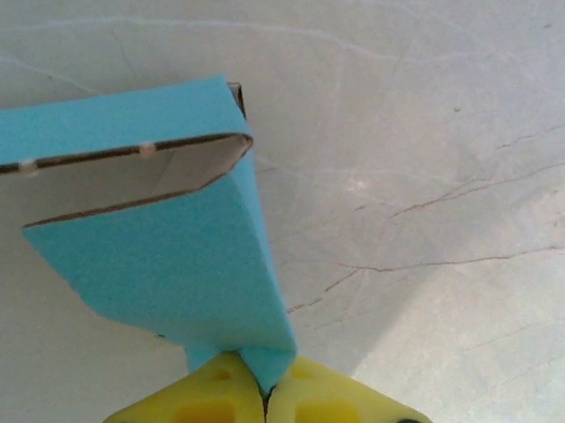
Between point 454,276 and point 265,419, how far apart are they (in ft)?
0.239

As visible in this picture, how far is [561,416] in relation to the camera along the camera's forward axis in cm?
17.3

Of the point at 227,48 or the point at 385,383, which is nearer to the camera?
the point at 227,48

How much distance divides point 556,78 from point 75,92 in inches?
3.84

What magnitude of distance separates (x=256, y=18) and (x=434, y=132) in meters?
0.045

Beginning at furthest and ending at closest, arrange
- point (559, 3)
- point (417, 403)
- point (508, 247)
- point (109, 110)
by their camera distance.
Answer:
point (417, 403) > point (508, 247) > point (559, 3) > point (109, 110)

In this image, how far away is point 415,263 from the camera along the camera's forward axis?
0.110m

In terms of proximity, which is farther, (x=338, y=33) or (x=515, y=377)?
(x=515, y=377)

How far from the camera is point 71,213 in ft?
0.255

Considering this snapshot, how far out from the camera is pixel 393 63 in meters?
0.082

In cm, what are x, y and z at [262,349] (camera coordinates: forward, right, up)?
(8.3, -0.4, -2.8)

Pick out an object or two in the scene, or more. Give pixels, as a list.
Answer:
- box [175,247]

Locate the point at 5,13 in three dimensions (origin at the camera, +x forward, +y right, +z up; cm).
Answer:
(6.1, -4.2, 3.0)

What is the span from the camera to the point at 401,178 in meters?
0.096

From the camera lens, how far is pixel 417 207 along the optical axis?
10.1 cm

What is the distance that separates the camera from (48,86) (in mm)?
67

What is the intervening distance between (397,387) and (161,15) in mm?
123

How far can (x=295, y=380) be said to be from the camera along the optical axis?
77 millimetres
